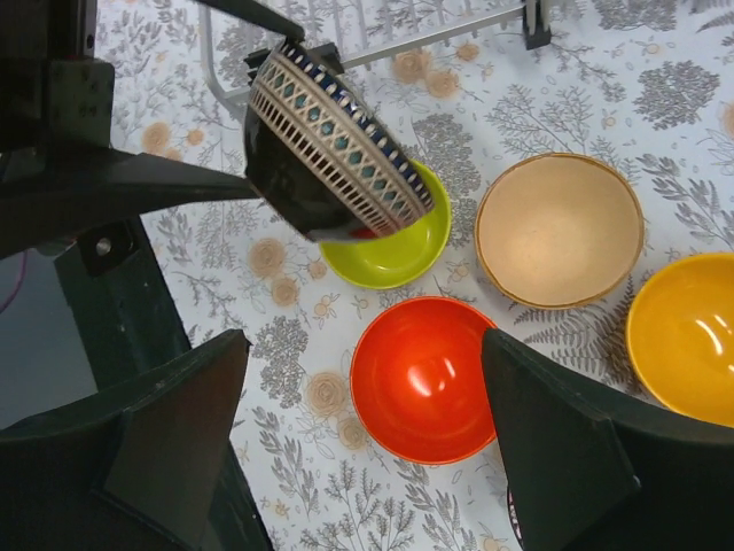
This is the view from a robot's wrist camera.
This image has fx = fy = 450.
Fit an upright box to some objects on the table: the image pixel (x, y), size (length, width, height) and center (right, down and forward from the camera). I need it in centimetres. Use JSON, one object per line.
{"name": "beige bowl", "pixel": [553, 231], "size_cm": [10.9, 10.8, 6.0], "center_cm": [14.2, -2.7, 34.6]}

